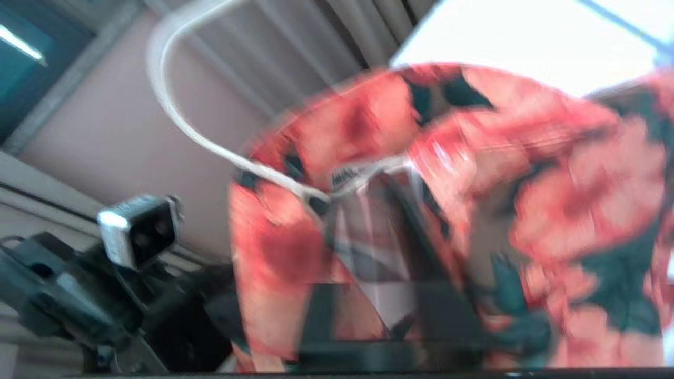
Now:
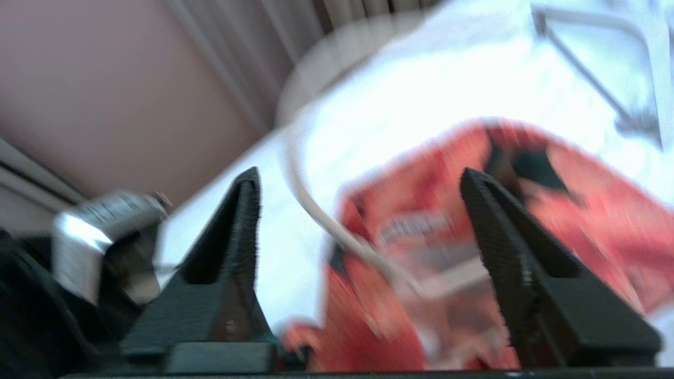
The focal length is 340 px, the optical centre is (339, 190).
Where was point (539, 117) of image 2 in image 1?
[566, 73]
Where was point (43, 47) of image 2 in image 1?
[118, 120]
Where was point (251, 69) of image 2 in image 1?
[286, 94]
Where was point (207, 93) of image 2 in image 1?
[252, 126]
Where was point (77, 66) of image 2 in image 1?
[145, 129]
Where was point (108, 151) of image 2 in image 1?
[181, 195]
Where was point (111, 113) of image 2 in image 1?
[177, 162]
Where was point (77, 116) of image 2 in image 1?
[152, 170]
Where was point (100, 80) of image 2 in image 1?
[164, 135]
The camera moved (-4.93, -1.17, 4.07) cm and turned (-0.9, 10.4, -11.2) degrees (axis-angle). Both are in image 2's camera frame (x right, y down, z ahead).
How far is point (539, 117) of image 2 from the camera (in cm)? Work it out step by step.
Same point in image 1: (566, 73)
Lens distortion: small
Corrected for the turn = (566, 73) rotated by (0.9, -10.4, 11.2) degrees = (503, 115)
Disparity in x = 503 - 539 = -36 px
Pixels from centre = 503 - 339 = 164 px
Depth = (focal length · move right - pixels from centre · move ahead) / disparity = (340 · (-4.93) - 164 · 4.07) / (-36) = (-1676.2 - 667.48) / (-36) = -2343.68 / (-36) = 65.1 cm
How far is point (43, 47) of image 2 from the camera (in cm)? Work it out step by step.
Same point in image 1: (118, 120)
Lens distortion: small
Corrected for the turn = (118, 120) rotated by (0.9, -10.4, 11.2) degrees = (39, 49)
Disparity in x = 39 - 43 = -4 px, too small to triangulate
Estimated depth ≈ 104.7 cm
